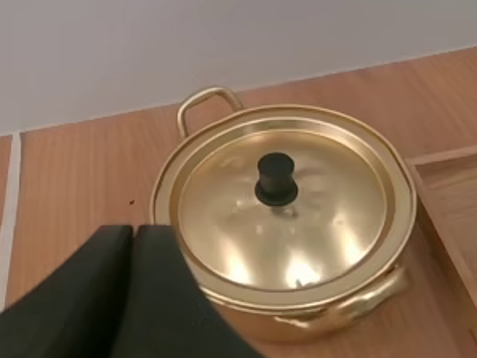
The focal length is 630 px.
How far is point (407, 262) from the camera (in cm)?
43.2
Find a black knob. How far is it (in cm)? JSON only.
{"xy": [276, 189], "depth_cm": 38.4}
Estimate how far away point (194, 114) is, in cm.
58.6
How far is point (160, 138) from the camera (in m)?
0.567
